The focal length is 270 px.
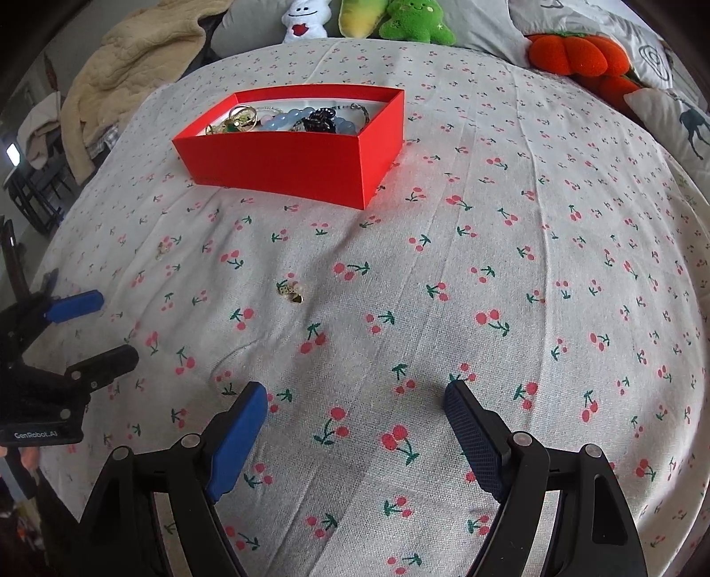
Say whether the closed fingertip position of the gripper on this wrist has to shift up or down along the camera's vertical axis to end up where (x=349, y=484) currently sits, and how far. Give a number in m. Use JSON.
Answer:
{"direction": "down", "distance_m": 0.032}

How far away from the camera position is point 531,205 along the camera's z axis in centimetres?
16.0

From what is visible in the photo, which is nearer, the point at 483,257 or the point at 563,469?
the point at 563,469

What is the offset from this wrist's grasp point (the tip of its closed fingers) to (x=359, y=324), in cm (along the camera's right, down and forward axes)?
(0.0, -3.1, 0.2)

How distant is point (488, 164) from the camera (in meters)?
0.18

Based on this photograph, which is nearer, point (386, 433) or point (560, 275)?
point (386, 433)

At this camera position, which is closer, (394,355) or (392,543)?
(392,543)

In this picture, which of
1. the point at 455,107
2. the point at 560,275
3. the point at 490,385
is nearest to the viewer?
the point at 490,385

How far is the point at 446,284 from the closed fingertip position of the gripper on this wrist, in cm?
6.9

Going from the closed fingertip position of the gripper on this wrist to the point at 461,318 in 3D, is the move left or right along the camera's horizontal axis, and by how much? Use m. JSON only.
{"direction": "right", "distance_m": 0.051}

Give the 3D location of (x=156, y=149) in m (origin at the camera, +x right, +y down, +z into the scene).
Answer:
(-0.282, -0.229, 0.256)

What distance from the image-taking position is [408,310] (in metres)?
0.13

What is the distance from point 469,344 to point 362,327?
52 mm

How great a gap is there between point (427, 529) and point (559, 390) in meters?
0.09

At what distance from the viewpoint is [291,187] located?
0.17 m

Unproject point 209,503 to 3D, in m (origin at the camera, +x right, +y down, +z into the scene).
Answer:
(-0.037, 0.047, 0.048)

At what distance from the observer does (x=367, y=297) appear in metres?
0.14

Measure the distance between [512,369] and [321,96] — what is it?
0.24m

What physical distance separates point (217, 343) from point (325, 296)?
64 millimetres

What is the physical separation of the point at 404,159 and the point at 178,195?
20.4 cm

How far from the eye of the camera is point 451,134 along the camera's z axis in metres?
0.20

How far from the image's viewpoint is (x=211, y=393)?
0.12 m

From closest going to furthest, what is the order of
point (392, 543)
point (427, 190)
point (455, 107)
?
point (392, 543) < point (427, 190) < point (455, 107)

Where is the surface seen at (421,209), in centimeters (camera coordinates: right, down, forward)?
(4.1, -6.5, 16.0)

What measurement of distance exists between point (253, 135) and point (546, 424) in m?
0.23

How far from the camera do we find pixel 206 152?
0.17 meters

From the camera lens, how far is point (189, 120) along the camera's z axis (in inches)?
10.91
